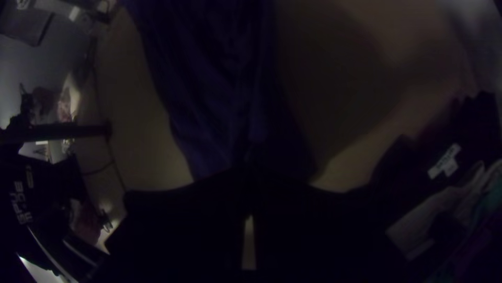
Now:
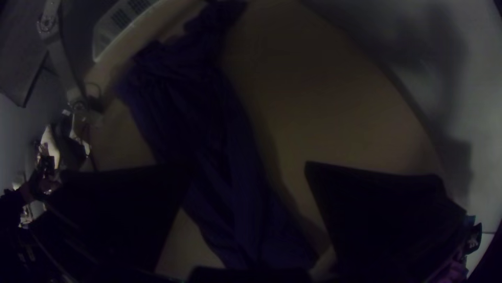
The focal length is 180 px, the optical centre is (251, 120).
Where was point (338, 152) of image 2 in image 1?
[349, 24]
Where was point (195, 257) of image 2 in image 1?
[163, 157]
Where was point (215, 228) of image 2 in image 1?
[181, 109]
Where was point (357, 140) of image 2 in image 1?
[376, 18]
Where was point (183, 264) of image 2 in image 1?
[152, 168]
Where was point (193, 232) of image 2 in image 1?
[164, 121]
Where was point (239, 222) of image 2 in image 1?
[206, 97]
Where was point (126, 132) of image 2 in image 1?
[124, 31]
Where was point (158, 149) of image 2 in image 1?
[145, 32]
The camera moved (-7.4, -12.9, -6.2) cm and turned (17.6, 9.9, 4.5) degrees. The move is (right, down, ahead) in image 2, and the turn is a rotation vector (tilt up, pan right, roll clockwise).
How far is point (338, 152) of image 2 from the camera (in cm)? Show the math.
Same point in image 1: (349, 24)
Lens distortion: too large to triangulate
Depth ≈ 30.2 cm
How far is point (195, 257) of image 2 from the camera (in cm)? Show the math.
Same point in image 1: (163, 157)
Lens distortion: too large to triangulate
Depth ≈ 28.2 cm
